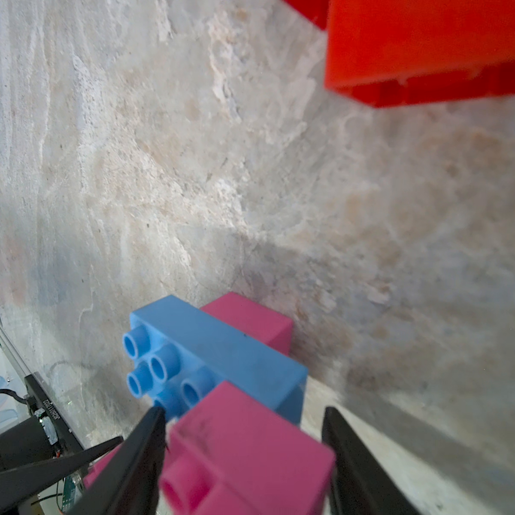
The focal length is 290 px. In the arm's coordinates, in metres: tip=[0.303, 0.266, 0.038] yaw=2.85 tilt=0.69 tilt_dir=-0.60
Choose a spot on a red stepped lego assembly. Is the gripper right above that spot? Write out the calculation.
Red stepped lego assembly: at (413, 50)
Where the gripper would land: (291, 380)
Offset right in the image: about 0.037 m
Offset up in the image: about 0.089 m
Image right, in the arm's axes = (cos(yaw), sin(yaw)) = (cos(2.85), sin(2.85)) = (-0.958, 0.287)
Image up, in the arm's axes = (-sin(yaw), cos(yaw)) = (-0.287, -0.958)
Move = offset right * image right + offset up * image up = 0.037 * (-0.958, 0.287) + 0.089 * (-0.287, -0.958) = (-0.061, -0.075) m
Goal = tip + move = (0.303, 0.266) + (-0.061, -0.075) = (0.242, 0.191) m
Length of the move = sqrt((-0.061)^2 + (-0.075)^2) = 0.097 m
Lined up (within 0.02 m)? 0.097 >= 0.02, so no
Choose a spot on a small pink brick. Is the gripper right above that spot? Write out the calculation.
Small pink brick: at (245, 464)
Where the gripper would land: (291, 380)
Offset right in the image: about 0.018 m (measured in the arm's xy plane; from this camera angle, the point appears left of the landing spot)
Offset up in the image: about 0.019 m (measured in the arm's xy plane; from this camera angle, the point appears below the landing spot)
Image right, in the arm's axes = (cos(yaw), sin(yaw)) = (cos(2.85), sin(2.85)) = (-0.958, 0.287)
Image up, in the arm's axes = (-sin(yaw), cos(yaw)) = (-0.287, -0.958)
Move = offset right * image right + offset up * image up = 0.018 * (-0.958, 0.287) + 0.019 * (-0.287, -0.958) = (-0.023, -0.013) m
Goal = tip + move = (0.303, 0.266) + (-0.023, -0.013) = (0.280, 0.253) m
Length of the move = sqrt((-0.023)^2 + (-0.013)^2) = 0.026 m
Lined up (within 0.02 m)? 0.026 >= 0.02, so no
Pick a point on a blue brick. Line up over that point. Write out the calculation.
Blue brick: at (187, 352)
Where the gripper would land: (291, 380)
Offset right in the image: about -0.014 m
Offset up in the image: about 0.024 m
Image right, in the arm's axes = (cos(yaw), sin(yaw)) = (cos(2.85), sin(2.85)) = (-0.958, 0.287)
Image up, in the arm's axes = (-sin(yaw), cos(yaw)) = (-0.287, -0.958)
Move = offset right * image right + offset up * image up = -0.014 * (-0.958, 0.287) + 0.024 * (-0.287, -0.958) = (0.007, -0.027) m
Goal = tip + move = (0.303, 0.266) + (0.007, -0.027) = (0.310, 0.239) m
Length of the move = sqrt(0.007^2 + (-0.027)^2) = 0.028 m
Lined up already (within 0.02 m)? 0.028 >= 0.02, so no
